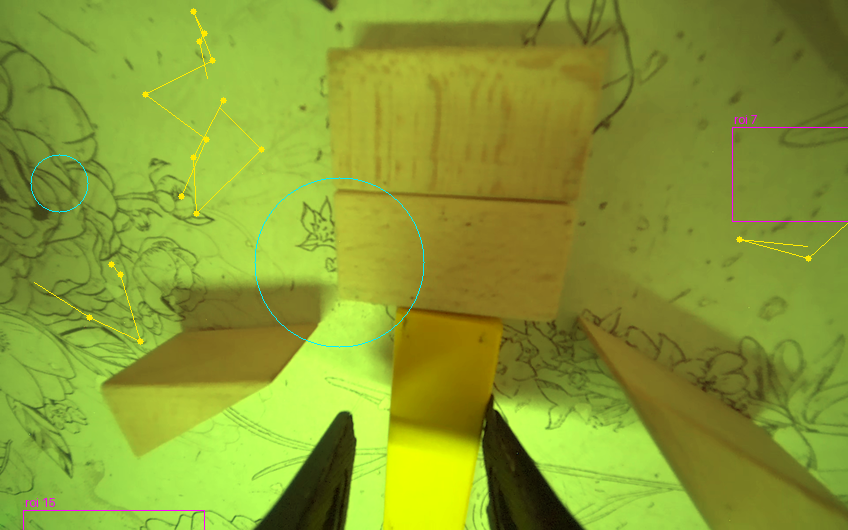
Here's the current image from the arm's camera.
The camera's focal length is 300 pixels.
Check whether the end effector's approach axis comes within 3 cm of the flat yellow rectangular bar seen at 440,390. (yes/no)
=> yes
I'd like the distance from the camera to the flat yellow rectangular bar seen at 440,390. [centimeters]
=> 8.9 cm
